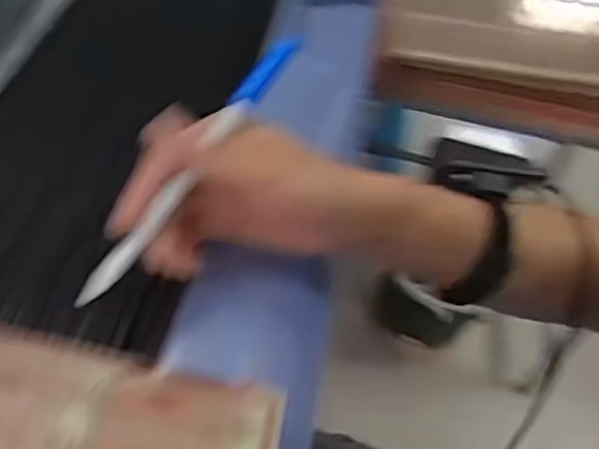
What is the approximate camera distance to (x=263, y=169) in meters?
0.33

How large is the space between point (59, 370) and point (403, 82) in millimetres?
619

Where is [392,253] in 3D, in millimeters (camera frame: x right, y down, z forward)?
(54, 17, 382)

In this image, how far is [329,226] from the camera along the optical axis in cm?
35.8

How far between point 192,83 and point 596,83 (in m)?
0.48

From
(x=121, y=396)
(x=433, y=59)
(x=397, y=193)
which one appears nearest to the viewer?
(x=121, y=396)

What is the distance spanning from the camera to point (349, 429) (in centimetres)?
89.1

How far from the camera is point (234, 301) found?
389mm

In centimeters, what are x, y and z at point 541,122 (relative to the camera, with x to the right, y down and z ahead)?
(31.0, -13.1, 84.0)

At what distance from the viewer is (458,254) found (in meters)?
0.39

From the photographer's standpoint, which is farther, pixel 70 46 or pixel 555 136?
pixel 555 136

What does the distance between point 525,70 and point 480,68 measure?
0.170 ft

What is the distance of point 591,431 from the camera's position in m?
0.67

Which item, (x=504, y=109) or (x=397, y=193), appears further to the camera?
(x=504, y=109)

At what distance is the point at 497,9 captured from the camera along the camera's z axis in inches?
36.02

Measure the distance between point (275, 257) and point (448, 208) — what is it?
0.352 feet

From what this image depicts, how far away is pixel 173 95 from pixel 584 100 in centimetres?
49.9

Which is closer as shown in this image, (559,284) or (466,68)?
(559,284)

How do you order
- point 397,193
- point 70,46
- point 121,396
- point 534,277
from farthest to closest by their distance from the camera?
point 70,46
point 534,277
point 397,193
point 121,396

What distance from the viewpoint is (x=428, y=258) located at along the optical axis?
38.8 centimetres

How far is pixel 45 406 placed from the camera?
310mm

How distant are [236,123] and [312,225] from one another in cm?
7.1

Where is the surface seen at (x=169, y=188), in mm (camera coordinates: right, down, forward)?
(-64, -18, 314)
